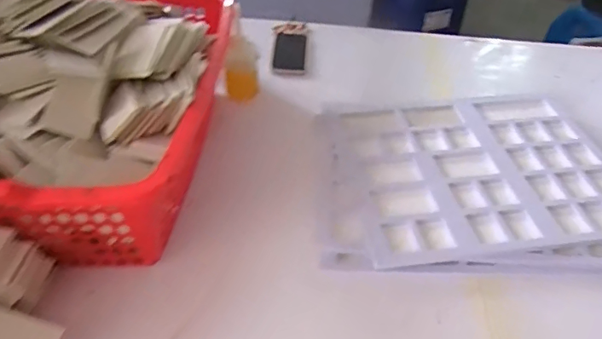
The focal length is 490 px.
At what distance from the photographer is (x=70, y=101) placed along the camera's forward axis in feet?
1.892

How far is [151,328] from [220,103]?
0.445m

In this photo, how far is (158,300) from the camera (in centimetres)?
59.5

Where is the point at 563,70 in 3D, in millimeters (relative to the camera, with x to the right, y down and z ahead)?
(570, -216, 1061)

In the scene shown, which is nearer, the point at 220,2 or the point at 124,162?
the point at 124,162

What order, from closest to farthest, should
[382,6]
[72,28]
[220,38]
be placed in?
[72,28] < [220,38] < [382,6]

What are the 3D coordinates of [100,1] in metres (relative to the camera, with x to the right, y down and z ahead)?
(-0.263, -0.220, 0.639)

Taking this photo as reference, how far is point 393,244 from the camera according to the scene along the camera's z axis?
0.647m

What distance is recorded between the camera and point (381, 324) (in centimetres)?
57.6

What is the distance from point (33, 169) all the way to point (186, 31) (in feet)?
0.882

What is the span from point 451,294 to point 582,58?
0.757 m

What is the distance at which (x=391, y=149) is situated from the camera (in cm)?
78.2

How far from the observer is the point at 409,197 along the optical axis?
705 millimetres

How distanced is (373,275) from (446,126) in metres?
0.340

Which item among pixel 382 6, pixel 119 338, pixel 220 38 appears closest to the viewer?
pixel 119 338

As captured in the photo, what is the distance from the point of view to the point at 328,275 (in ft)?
2.046

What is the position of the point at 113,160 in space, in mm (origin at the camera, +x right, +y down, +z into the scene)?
(-222, -11, 578)

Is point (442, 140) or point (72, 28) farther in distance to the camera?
point (442, 140)

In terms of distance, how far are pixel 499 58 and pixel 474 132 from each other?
0.310 metres

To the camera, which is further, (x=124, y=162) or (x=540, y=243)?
(x=540, y=243)

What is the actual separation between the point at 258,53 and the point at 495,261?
0.631 m

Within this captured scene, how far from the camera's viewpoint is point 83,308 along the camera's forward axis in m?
0.587

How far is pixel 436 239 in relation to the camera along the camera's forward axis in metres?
0.653
